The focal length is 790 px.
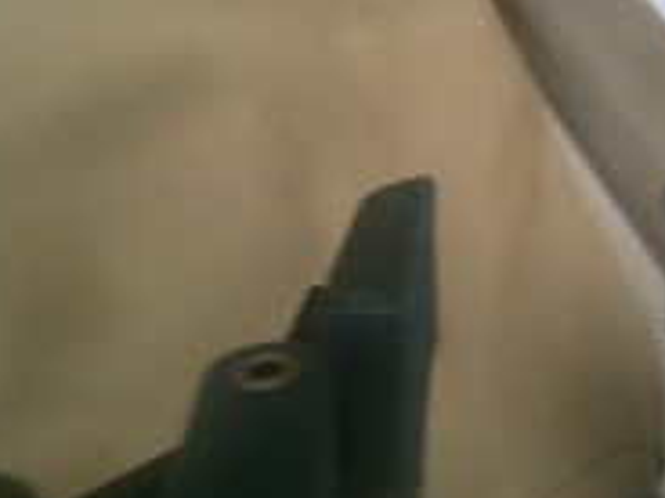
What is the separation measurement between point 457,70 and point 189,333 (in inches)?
3.49

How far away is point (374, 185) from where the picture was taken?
0.606 ft

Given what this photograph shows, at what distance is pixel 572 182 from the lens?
0.607ft

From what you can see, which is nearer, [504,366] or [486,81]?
[504,366]

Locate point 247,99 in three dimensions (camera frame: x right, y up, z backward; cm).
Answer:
(-1.9, 3.5, -19.0)

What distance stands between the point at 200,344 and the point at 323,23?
0.269 ft

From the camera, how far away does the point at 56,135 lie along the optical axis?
187mm

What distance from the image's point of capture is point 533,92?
0.633ft

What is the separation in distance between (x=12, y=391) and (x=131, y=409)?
0.024 metres

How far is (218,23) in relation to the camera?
19.3 cm

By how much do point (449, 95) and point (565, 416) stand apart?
3.23 inches

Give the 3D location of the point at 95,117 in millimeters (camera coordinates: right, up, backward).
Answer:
(-52, 30, -188)

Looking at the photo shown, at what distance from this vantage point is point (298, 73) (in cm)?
19.2

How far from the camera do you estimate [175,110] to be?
0.619 ft

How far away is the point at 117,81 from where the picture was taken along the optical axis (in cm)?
18.9

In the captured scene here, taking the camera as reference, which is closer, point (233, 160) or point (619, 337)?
point (619, 337)

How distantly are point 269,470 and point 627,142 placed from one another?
15.2 centimetres

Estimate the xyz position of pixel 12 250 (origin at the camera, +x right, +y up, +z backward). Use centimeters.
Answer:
(-6.7, 0.0, -18.3)

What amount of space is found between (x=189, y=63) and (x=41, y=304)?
0.062m

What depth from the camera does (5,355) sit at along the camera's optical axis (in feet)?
0.589
